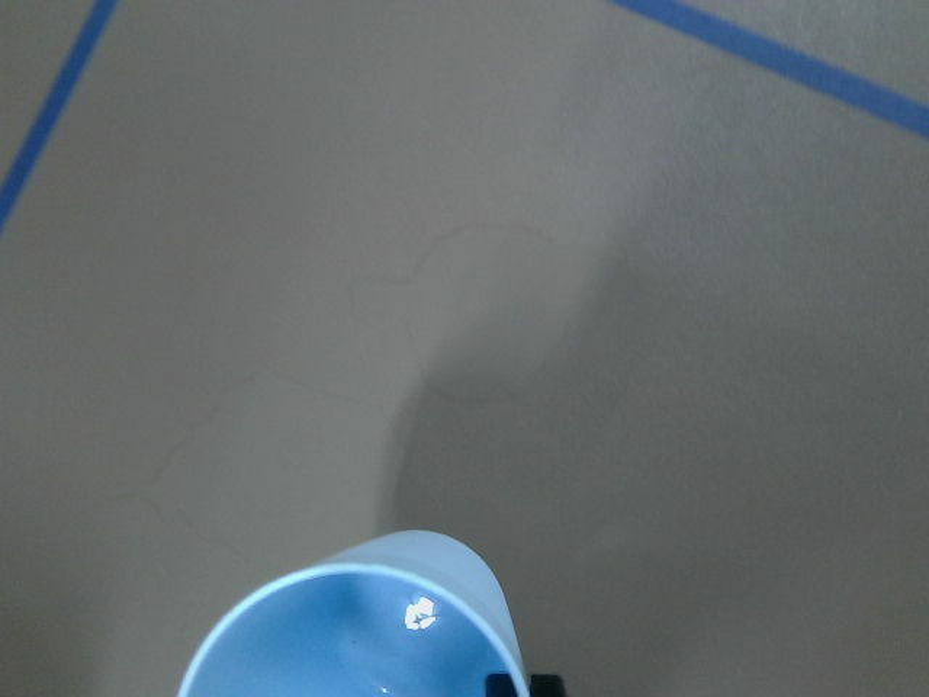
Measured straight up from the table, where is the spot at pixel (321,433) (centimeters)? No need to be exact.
0 centimetres

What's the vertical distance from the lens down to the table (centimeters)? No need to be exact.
25 centimetres

